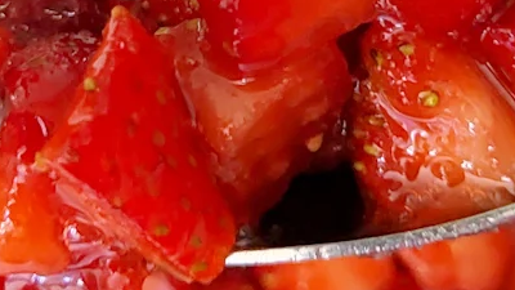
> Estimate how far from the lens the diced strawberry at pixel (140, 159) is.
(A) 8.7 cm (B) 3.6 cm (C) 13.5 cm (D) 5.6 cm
C
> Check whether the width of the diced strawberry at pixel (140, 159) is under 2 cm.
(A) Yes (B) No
A
